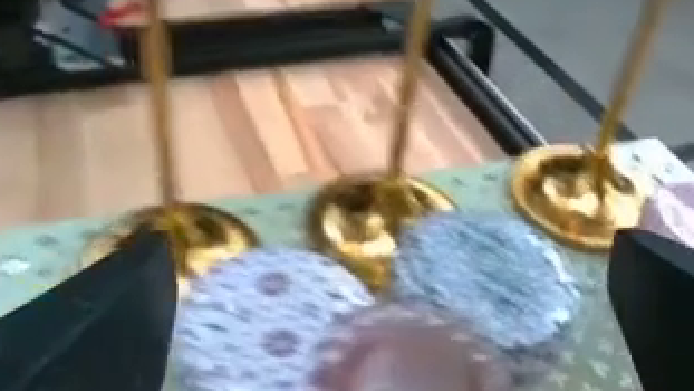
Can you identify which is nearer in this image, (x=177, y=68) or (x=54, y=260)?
(x=54, y=260)

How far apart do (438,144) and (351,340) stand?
0.444m

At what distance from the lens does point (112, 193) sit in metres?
0.513

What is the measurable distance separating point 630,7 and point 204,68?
2.542 metres

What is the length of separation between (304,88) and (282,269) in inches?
16.79

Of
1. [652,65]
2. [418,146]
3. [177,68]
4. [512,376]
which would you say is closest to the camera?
[512,376]

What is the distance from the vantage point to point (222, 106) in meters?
0.607

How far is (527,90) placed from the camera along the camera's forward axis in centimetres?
225.9

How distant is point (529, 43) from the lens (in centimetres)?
248.9

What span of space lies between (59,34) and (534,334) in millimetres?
505

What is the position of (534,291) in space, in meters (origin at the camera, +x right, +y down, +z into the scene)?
(0.059, 0.030, 0.233)

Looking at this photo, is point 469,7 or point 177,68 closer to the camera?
point 177,68

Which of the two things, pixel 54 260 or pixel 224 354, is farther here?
pixel 54 260

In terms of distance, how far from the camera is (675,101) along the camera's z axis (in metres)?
2.319

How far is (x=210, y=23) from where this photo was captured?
2.232 ft

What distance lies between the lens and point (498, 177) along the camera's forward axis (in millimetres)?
340

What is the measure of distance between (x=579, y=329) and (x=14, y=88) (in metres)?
0.491

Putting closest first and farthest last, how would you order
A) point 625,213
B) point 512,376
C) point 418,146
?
point 512,376
point 625,213
point 418,146

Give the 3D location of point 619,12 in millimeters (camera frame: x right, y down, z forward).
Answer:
(1038, -699, 2740)

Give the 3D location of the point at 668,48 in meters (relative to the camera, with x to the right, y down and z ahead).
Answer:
(1.162, -0.534, 2.604)

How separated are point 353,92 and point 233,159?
0.141 metres

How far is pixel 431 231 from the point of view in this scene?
0.821 ft

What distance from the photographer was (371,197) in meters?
0.296
